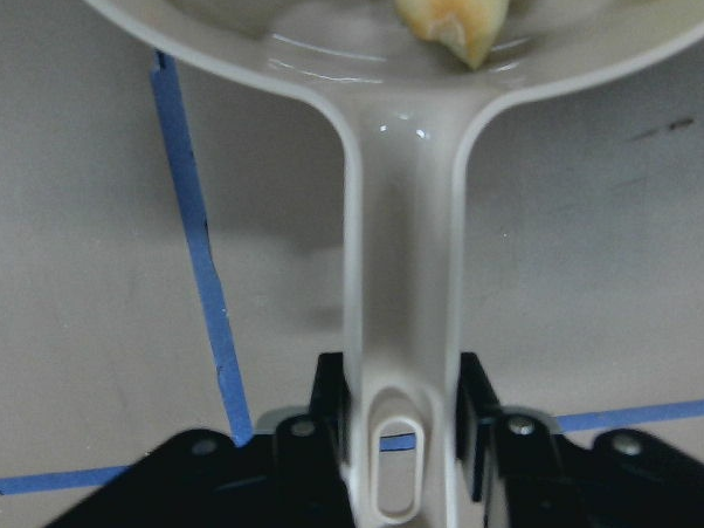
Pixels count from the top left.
Distance between the point at [374, 307] and the point at [628, 485] please
Use centimetres.
Answer:
~8.0cm
How far away does the point at [74, 200] sit from the point where this was shot? Use centimetres.
Answer:
~21.4cm
Is it the point at [306, 477] or the point at [374, 307] that's farther from the camera?
Answer:
the point at [374, 307]
The point at [628, 485] or the point at [114, 403], farther from camera?
Answer:
the point at [114, 403]
The point at [284, 316] or the point at [342, 445]: which one is nearer the camera?
Answer:
the point at [342, 445]
